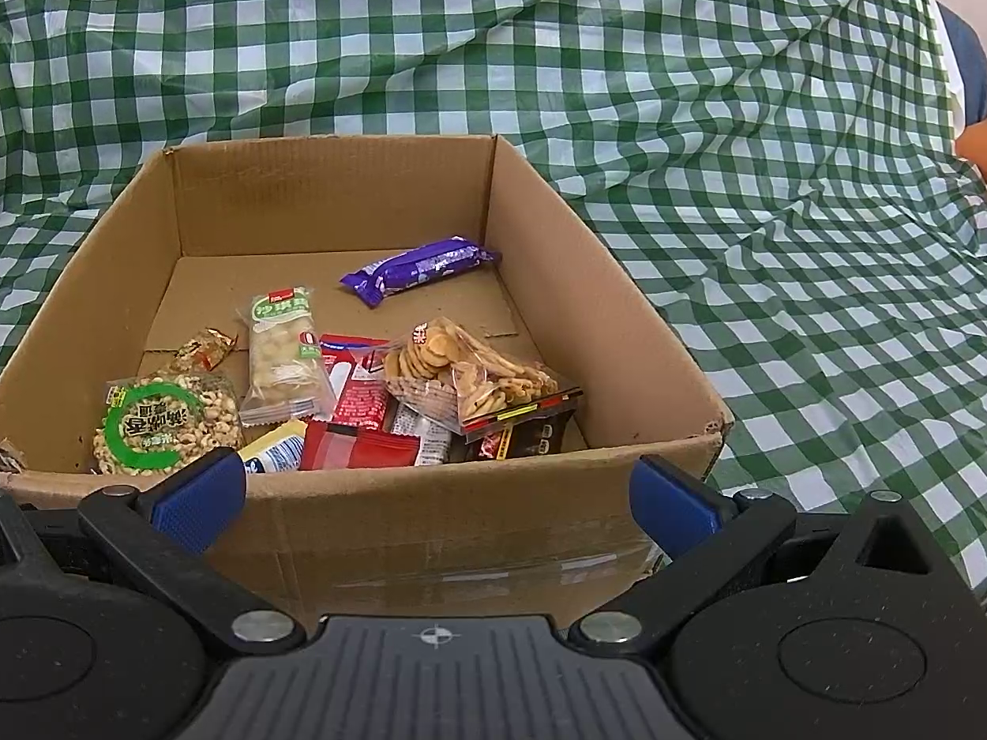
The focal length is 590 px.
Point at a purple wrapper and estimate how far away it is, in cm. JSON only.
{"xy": [418, 267], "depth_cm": 44.3}
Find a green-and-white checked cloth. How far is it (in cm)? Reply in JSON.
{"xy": [759, 103], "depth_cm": 70.8}
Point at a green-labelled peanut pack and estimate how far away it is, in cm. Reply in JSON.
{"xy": [167, 423], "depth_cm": 27.7}
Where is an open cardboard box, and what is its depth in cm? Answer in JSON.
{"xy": [633, 324], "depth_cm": 26.5}
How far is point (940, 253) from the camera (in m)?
0.641
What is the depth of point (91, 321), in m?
0.291
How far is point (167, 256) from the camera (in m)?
0.438
